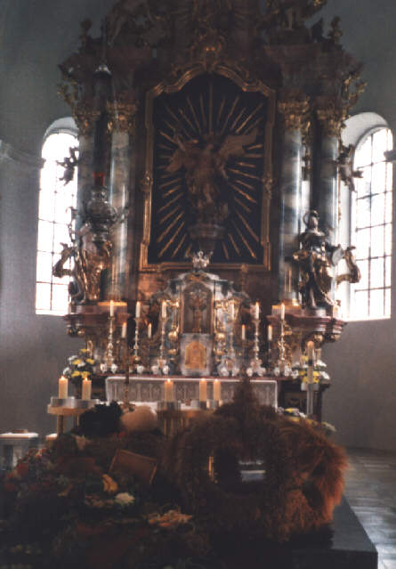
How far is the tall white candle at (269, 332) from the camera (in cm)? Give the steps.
Endpoints: (269, 324), (269, 342)
Real size ≈ 27.1 cm
Size in pixels = 342 - 324 = 18 px
Focal length ≈ 770 px
Distance = focal length × real size / size in pixels = 770 × 27.1 / 18 = 1159.3 cm
